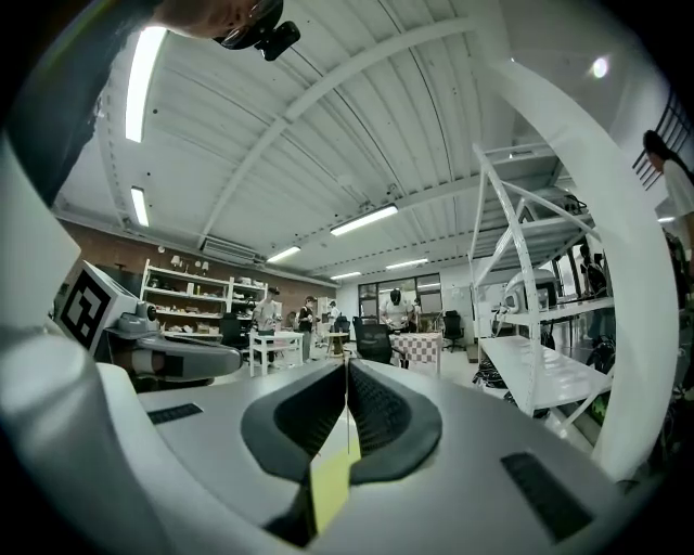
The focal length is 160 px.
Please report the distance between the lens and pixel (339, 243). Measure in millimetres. 4028 millimetres or so.
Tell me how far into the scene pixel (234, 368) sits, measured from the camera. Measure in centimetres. Close to 13 centimetres.
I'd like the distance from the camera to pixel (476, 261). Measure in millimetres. 4230 millimetres or so.
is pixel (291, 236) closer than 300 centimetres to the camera no
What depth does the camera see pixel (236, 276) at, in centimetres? Roughly 415 centimetres.
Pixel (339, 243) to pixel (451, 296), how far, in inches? They're about 143 inches apart.
